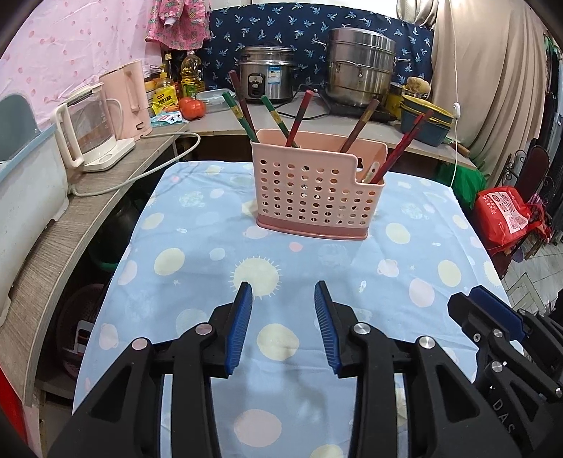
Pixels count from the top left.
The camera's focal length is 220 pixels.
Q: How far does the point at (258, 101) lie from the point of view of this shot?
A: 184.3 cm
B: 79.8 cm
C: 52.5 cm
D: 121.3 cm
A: B: 79.8 cm
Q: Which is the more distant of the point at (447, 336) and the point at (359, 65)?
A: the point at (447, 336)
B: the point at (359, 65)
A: B: the point at (359, 65)
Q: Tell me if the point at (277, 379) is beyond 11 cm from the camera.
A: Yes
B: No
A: A: Yes
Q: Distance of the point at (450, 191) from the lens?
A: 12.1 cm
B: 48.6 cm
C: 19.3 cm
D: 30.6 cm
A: B: 48.6 cm
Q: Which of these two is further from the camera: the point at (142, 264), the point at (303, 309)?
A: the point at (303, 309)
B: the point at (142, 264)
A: B: the point at (142, 264)
